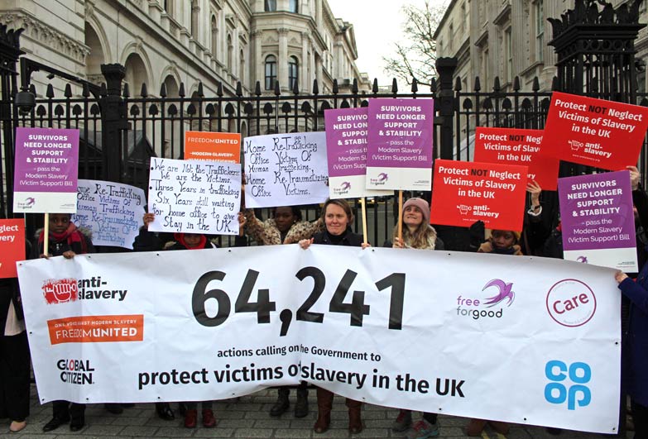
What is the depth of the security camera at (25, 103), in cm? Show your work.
Edge pixels: (24, 90), (24, 114)
Real size ≈ 24.9 cm
Size in the image = 114 - 90 = 24 px
Focal length ≈ 520 px
Depth = focal length * real size / size in the image = 520 * 24.9 / 24 = 539.5 cm
